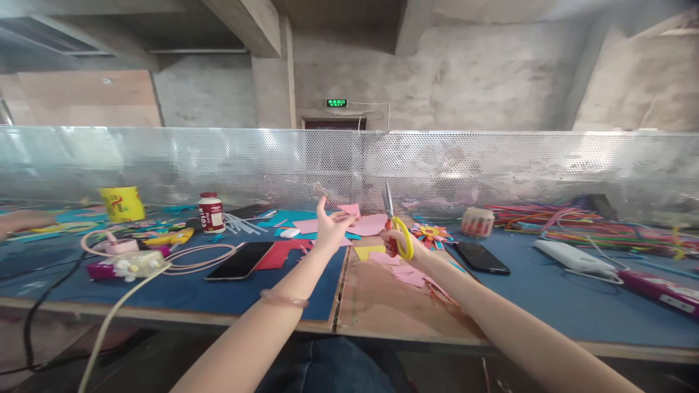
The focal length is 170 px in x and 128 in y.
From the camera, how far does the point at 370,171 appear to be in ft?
2.52

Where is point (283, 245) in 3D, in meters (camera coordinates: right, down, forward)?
(-0.188, 0.177, 0.468)

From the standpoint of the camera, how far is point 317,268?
0.934 ft

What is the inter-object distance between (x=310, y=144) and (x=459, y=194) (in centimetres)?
78.1

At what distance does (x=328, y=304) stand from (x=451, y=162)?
0.78 metres

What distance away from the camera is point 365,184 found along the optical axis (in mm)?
785

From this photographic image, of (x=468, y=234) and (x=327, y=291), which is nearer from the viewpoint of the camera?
(x=327, y=291)

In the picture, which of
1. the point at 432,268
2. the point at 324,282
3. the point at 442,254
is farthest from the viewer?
the point at 442,254

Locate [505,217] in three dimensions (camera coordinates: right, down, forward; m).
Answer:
(0.624, 0.114, 0.701)

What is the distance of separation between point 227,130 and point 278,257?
1040mm

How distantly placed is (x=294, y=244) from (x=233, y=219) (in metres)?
0.38

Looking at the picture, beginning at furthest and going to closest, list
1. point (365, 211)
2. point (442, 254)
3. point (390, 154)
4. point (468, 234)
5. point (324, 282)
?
point (365, 211), point (390, 154), point (468, 234), point (442, 254), point (324, 282)

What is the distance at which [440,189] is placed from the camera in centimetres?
79.4

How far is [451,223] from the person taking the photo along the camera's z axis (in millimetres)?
726

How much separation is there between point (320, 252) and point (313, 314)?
109 millimetres

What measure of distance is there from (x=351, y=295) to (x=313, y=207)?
0.62 m

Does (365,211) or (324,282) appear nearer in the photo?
(324,282)

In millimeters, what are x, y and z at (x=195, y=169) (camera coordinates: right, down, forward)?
(-972, -222, 1066)

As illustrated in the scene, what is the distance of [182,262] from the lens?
15.09 inches

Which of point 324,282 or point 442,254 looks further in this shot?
point 442,254

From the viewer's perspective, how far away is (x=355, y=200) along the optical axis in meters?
0.82

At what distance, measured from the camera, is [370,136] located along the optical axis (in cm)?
72.6

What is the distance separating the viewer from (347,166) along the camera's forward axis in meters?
0.78
